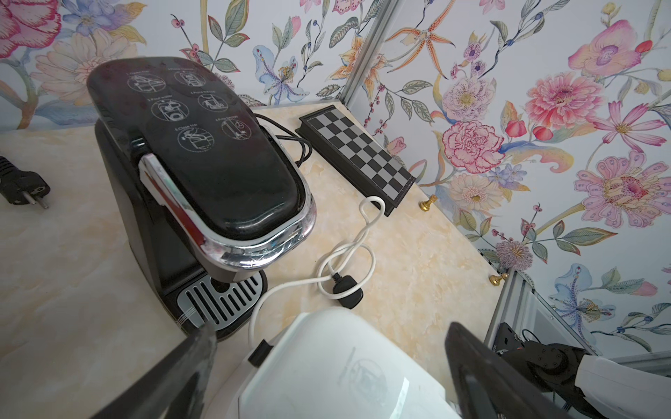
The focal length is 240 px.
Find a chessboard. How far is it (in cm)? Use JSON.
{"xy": [376, 173], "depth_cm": 59.0}
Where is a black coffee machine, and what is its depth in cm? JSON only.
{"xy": [215, 201], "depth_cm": 14.9}
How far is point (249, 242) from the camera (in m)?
0.148
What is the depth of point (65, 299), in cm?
26.4
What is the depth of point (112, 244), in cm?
31.1
